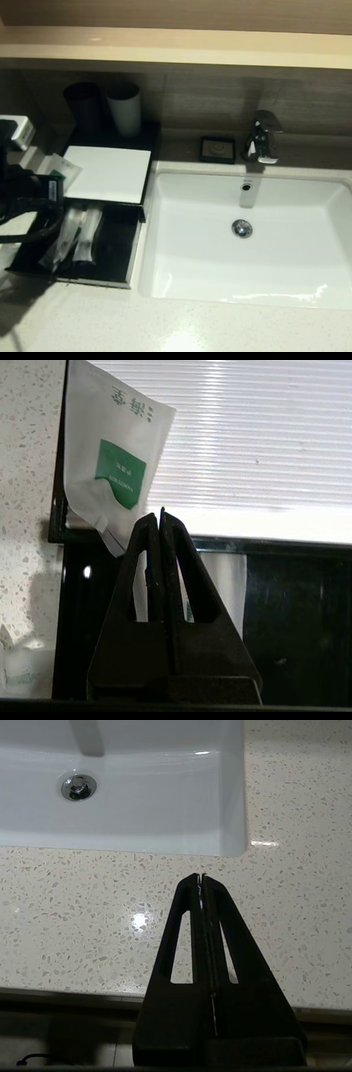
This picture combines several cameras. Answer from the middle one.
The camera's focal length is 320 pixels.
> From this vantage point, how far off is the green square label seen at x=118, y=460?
The green square label seen at x=118, y=460 lies at roughly 139 mm from the camera.
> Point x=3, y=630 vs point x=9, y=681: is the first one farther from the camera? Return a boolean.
True
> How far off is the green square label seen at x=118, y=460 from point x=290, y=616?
The distance of point x=290, y=616 from the green square label seen at x=118, y=460 is about 170 mm.
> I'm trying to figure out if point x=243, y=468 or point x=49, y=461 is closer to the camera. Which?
Depth-wise, of point x=243, y=468 and point x=49, y=461, the nearer is point x=243, y=468.
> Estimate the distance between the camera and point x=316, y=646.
Relative to the camera, point x=316, y=646 sits at a depth of 238 mm.
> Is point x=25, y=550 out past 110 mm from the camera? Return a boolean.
True
